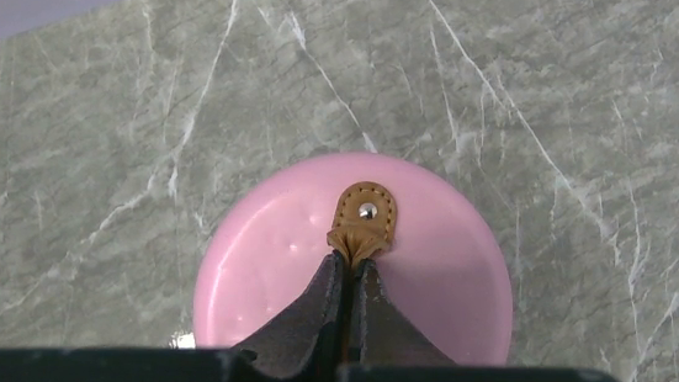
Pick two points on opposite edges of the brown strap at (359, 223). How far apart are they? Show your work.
True size ≈ 1.9 cm
Edges: (336, 216), (393, 235)
Apparent size = √((393 − 336)² + (235 − 216)²) = 60 px
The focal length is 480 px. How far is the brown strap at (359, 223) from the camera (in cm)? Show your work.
Distance from the camera = focal length × true size ÷ apparent size = 480 × 1.9 ÷ 60 = 15.2 cm
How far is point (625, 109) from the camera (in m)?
0.353
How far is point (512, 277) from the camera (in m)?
0.331
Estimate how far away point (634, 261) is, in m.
0.333
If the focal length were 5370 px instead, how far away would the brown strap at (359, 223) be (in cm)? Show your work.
Distance from the camera = focal length × true size ÷ apparent size = 5370 × 1.9 ÷ 60 = 170.1 cm
